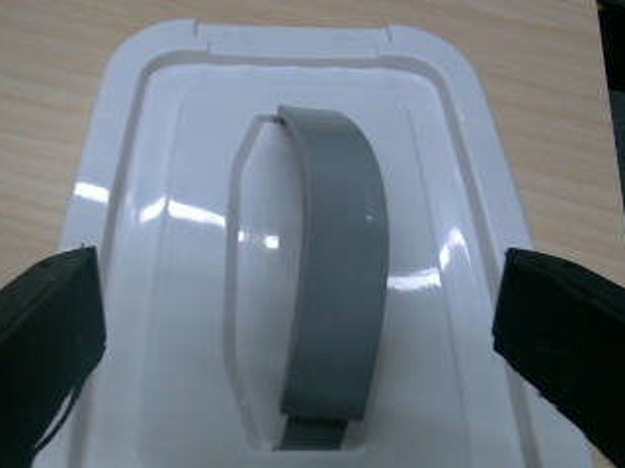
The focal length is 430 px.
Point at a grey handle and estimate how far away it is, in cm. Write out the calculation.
Position in the image: (342, 262)
Opposite edges: (299, 278), (385, 278)
Size in the image = 385 - 299 = 86 px
Physical size ≈ 2.4 cm
Distance from the camera = focal length · physical size / size in the image = 430 · 2.4 / 86 = 12.0 cm
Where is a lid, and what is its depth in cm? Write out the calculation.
Position in the image: (188, 207)
Opposite edges: (61, 243), (530, 243)
Size in the image = 530 - 61 = 469 px
Physical size ≈ 17.4 cm
Distance from the camera = focal length · physical size / size in the image = 430 · 17.4 / 469 = 16.0 cm
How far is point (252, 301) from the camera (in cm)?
15.3
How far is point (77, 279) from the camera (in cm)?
7.5
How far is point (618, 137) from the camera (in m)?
1.038
